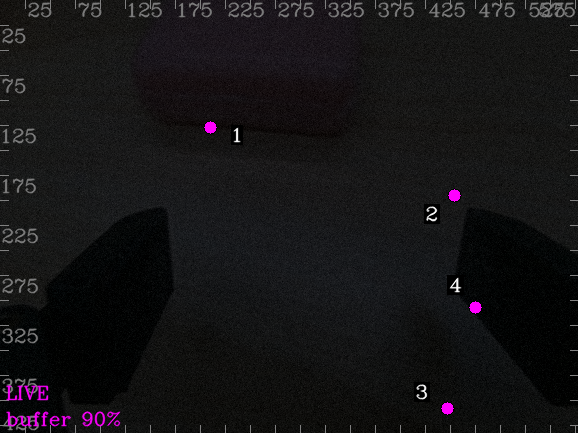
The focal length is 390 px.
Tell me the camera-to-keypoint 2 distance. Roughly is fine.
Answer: 13 centimeters
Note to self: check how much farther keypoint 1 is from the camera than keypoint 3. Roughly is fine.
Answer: 5 centimeters
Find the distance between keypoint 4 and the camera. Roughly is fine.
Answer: 9 centimeters
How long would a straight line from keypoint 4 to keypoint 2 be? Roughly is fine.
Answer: 5 centimeters
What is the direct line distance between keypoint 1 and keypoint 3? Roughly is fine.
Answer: 12 centimeters
